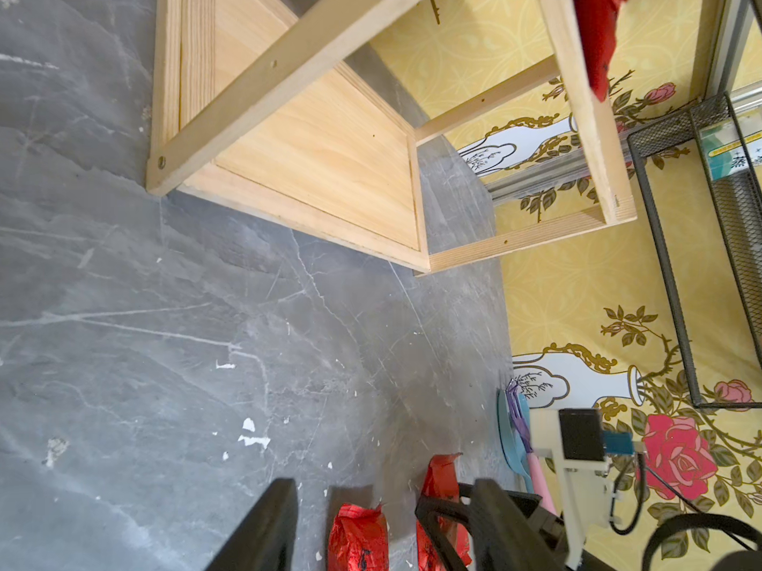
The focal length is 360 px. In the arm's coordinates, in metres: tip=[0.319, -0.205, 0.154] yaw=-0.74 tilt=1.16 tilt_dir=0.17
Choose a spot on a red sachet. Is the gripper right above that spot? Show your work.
Red sachet: pixel (359, 549)
Where the gripper would land: (133, 468)
Offset right in the picture ≈ 0.149 m
Offset up in the picture ≈ -0.059 m
Picture right, in the arm's axes = (cos(yaw), sin(yaw)) = (cos(-0.74), sin(-0.74)) = (0.738, -0.674)
Picture up, in the arm's axes = (-sin(yaw), cos(yaw)) = (0.674, 0.738)
Move = offset right * picture right + offset up * picture up = 0.149 * (0.738, -0.674) + (-0.059) * (0.674, 0.738) = (0.070, -0.144) m
New position = tip + move = (0.319, -0.205) + (0.070, -0.144) = (0.389, -0.349) m
Length of the move = sqrt(0.070^2 + (-0.144)^2) = 0.160 m
Lined up (within 0.02 m)? 0.160 >= 0.02, so no
